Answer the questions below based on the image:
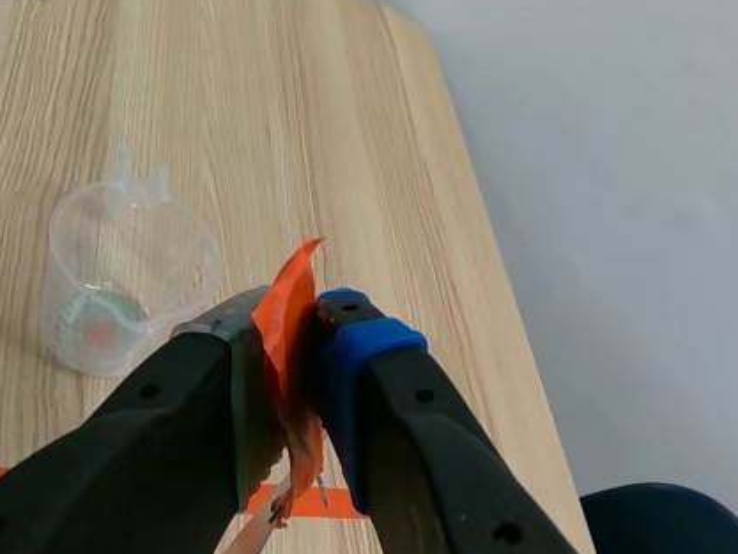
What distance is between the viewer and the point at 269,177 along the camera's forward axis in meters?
0.601

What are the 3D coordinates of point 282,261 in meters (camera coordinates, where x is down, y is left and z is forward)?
(-0.012, 0.069, 0.552)

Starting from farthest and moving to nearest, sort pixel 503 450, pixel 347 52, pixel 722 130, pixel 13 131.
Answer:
pixel 722 130 > pixel 347 52 > pixel 503 450 > pixel 13 131

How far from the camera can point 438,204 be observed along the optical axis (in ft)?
2.338

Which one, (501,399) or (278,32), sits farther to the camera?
(278,32)

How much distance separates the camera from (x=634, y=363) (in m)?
1.085

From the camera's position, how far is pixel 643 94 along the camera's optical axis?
2.846 feet

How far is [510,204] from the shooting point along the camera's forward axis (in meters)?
1.019

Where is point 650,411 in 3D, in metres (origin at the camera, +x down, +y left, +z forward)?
(0.221, -0.462, 1.124)

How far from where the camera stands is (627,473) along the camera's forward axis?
1215 mm

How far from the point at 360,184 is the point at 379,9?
1.145ft

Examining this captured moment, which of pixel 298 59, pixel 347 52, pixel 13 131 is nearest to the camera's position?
pixel 13 131

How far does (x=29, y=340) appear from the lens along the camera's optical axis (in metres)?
0.406

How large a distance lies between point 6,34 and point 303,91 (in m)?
0.270

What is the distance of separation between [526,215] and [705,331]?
0.314 metres

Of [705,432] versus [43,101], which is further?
[705,432]

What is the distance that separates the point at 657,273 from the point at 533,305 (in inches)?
7.68

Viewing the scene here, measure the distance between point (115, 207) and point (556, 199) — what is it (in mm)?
714

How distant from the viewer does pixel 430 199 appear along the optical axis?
71.3cm

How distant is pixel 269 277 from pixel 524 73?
0.538m

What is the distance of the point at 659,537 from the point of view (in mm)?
556

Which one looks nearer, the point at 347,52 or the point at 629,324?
the point at 347,52

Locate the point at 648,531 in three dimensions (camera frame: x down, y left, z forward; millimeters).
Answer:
(211, -231, 561)
